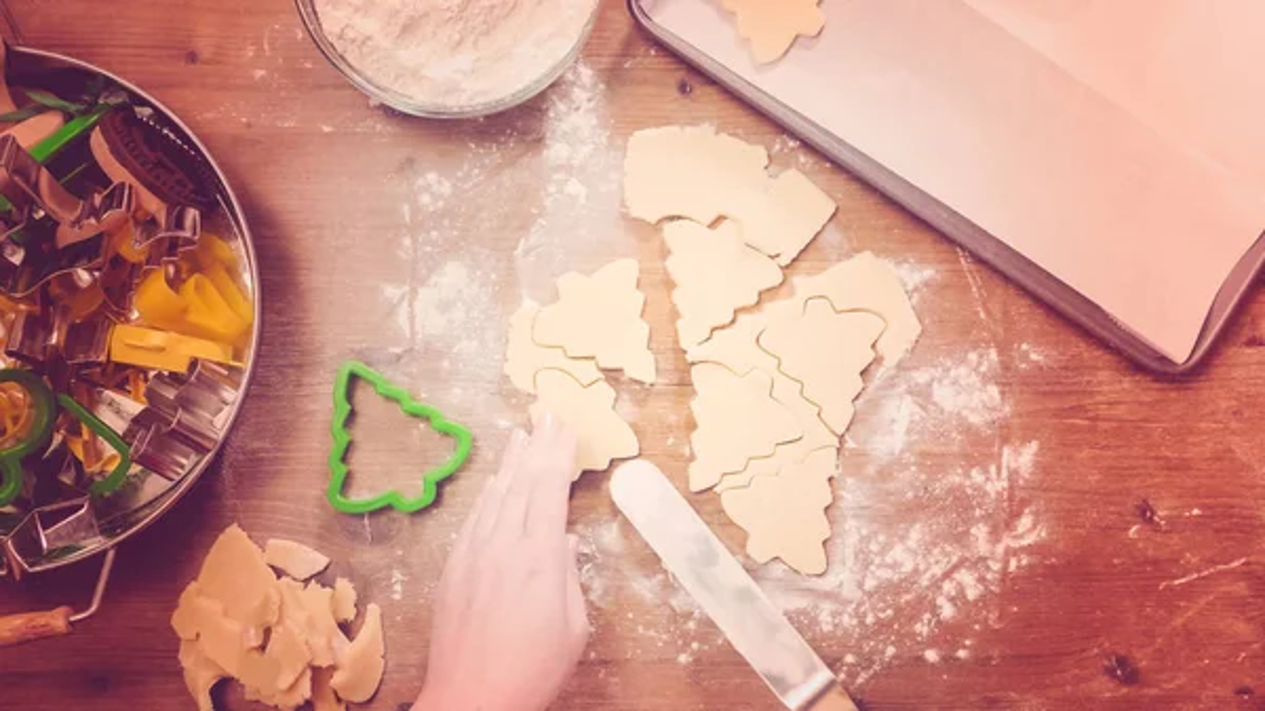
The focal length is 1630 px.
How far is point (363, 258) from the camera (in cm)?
97.6
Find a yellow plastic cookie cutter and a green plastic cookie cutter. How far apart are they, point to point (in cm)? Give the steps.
Yellow plastic cookie cutter: at (163, 349), depth: about 91.1 cm
Green plastic cookie cutter: at (407, 410), depth: about 96.3 cm
Difference across the image: about 13.4 cm
Depth difference = 96.3 - 91.1 = 5.2 cm
Total distance = sqrt(difference across the image^2 + depth difference^2) = sqrt(13.4^2 + 5.2^2) = 14.4 cm
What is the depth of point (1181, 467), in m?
0.953
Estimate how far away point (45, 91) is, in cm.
93.3
